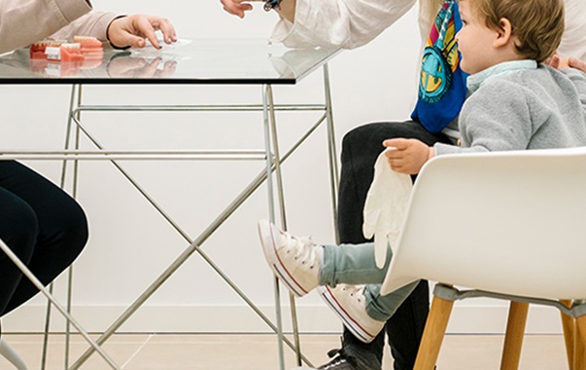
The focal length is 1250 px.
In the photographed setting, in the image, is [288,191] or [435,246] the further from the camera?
[288,191]

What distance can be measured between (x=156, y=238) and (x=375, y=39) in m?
0.76

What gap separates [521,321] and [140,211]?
1.35 meters

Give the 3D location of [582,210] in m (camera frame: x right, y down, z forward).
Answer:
(0.38, 0.03, 1.67)

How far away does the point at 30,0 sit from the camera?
1951mm

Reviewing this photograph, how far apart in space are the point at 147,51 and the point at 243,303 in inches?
44.5

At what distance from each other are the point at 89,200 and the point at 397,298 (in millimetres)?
1344

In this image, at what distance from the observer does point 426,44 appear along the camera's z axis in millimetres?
2417

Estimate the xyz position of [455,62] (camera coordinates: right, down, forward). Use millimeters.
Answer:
(303, -228, 2331)

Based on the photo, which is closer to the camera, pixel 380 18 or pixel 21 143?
pixel 380 18

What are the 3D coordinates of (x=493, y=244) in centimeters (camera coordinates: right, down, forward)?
(27, 8, 172)

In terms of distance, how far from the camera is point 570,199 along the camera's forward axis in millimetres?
1664

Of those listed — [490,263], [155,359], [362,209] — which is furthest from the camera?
[155,359]

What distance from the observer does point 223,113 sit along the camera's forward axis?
3.14 metres

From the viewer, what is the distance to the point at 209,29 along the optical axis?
124 inches

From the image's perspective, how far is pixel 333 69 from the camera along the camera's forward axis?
312 centimetres

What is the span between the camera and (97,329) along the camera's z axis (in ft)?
10.7

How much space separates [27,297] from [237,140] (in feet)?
3.02

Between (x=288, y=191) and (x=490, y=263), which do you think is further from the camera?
(x=288, y=191)

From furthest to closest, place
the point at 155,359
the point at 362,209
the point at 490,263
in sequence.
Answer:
1. the point at 155,359
2. the point at 362,209
3. the point at 490,263

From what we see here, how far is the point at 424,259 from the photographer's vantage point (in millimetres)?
1768

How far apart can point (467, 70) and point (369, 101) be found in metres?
1.12

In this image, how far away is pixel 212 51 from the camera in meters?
2.20
